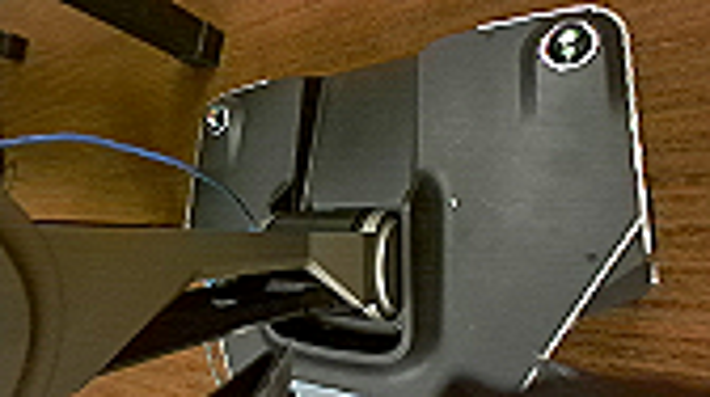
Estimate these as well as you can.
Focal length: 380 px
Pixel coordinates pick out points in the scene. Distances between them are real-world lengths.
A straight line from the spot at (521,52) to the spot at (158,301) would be 44.8 cm long.
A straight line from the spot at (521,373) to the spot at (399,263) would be 16.7 cm long.
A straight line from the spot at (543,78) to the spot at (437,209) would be 19.0 cm long.
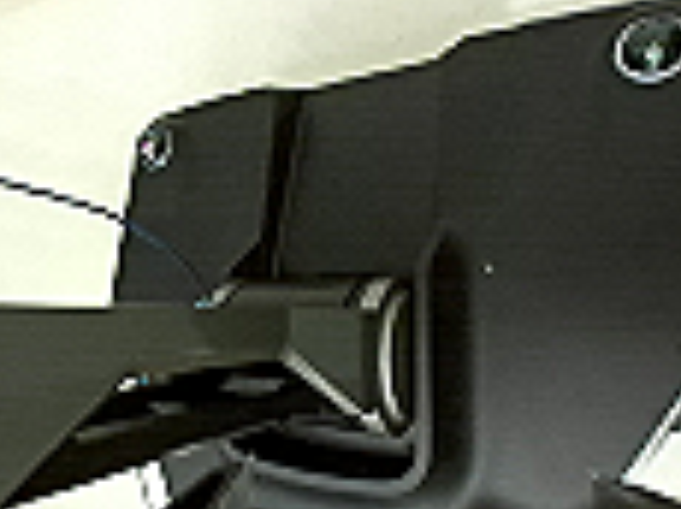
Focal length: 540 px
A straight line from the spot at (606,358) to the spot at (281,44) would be 74.4 cm long.
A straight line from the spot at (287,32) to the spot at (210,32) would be 17.7 cm long.
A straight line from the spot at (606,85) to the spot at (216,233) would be 40.7 cm long.
